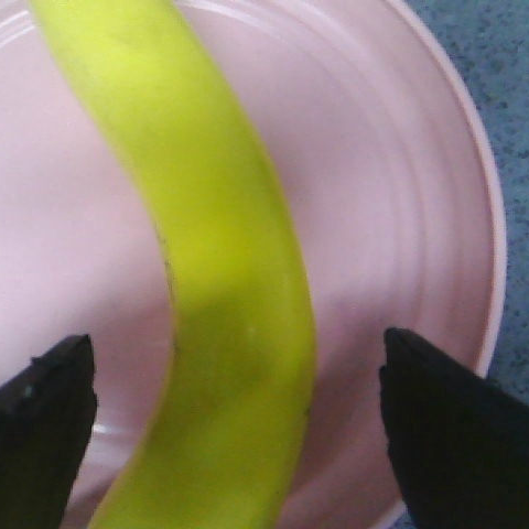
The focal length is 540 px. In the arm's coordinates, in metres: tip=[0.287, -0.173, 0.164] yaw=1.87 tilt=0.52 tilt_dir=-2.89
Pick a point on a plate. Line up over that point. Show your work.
Plate: at (20, 247)
Where the gripper would land: (229, 389)
Error right in the picture ≈ -0.062 m
Error up in the picture ≈ 0.036 m
Picture right, in the arm's axes = (cos(yaw), sin(yaw)) = (cos(1.87), sin(1.87)) = (-0.295, 0.956)
Picture up, in the arm's axes = (-sin(yaw), cos(yaw)) = (-0.956, -0.295)
Move = error right × picture right + error up × picture up = -0.062 × (-0.295, 0.956) + 0.036 × (-0.956, -0.295) = (-0.016, -0.070) m
New position = tip + move = (0.287, -0.173) + (-0.016, -0.070) = (0.271, -0.243) m
Distance to move = √((-0.016)² + (-0.070)²) = 0.072 m
Lined up before moving (within 0.02 m)? 0.072 ≥ 0.02, so no
